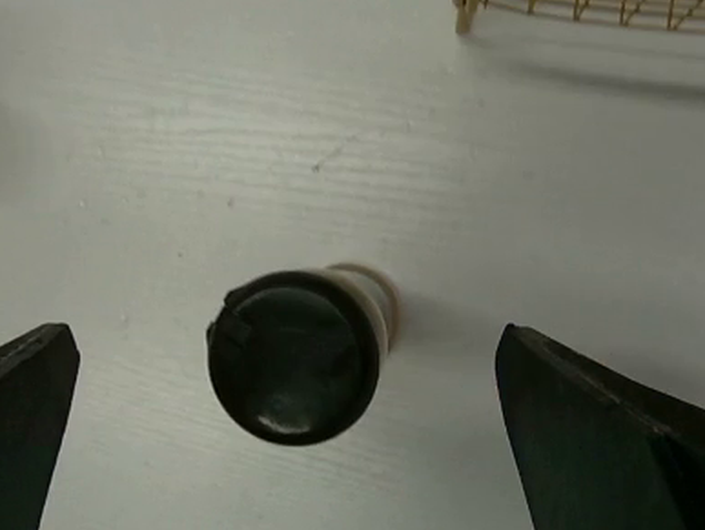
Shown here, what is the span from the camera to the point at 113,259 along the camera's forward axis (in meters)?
0.276

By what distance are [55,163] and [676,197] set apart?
0.230 m

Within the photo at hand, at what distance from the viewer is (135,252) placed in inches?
10.83

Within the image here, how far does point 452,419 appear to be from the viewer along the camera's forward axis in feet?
0.864

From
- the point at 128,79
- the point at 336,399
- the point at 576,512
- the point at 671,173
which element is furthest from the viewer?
the point at 128,79

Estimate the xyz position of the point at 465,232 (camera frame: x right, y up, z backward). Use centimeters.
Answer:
(4.0, 1.2, -26.0)

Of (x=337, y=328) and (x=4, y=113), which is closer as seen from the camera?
(x=337, y=328)

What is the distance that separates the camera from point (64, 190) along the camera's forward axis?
277 mm

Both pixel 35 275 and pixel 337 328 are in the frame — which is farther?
pixel 35 275

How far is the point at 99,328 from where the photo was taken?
0.278m

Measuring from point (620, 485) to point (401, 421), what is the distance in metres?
0.172

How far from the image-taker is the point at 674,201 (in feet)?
0.826

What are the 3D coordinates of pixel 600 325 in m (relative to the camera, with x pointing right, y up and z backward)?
(0.085, -0.020, -0.256)

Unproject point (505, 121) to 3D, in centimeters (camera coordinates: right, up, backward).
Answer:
(5.3, 5.1, -25.7)

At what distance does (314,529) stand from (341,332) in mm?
134

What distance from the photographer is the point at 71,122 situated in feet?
0.906

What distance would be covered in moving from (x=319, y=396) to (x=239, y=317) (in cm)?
2.6

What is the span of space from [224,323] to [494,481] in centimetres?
13.9

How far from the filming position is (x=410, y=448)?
10.45 inches

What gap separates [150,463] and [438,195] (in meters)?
0.151

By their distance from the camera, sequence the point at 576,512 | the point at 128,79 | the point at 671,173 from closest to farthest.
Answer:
the point at 576,512 < the point at 671,173 < the point at 128,79

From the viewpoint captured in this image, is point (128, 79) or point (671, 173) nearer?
point (671, 173)

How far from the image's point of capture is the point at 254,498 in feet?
0.894
